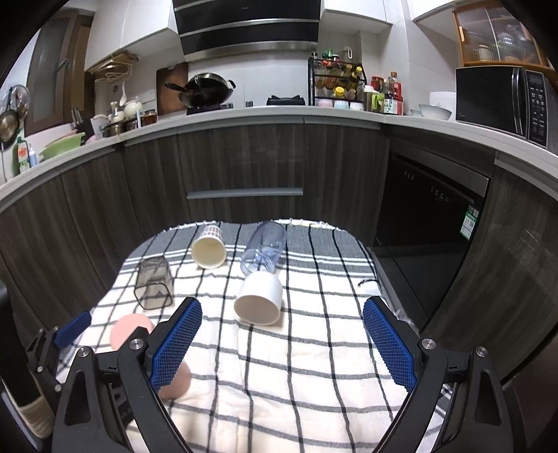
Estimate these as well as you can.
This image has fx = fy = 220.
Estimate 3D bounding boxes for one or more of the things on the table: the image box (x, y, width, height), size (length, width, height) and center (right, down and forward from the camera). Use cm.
- white cup: [234, 271, 49, 54]; [6.6, 5.3, 6.4]; [-2.9, 11.1, 31.0] cm

